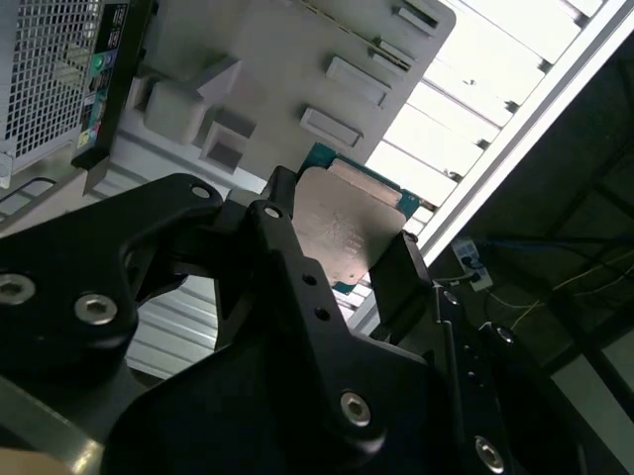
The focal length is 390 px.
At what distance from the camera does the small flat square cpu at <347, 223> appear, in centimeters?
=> About 14.4 centimeters
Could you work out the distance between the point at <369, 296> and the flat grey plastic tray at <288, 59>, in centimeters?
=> About 27.9 centimeters
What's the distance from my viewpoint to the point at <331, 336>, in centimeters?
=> About 7.3 centimeters
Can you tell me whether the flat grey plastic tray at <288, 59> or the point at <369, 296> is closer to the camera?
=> The flat grey plastic tray at <288, 59>
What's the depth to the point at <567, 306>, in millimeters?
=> About 1454 millimeters
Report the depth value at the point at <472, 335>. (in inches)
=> About 3.9 inches
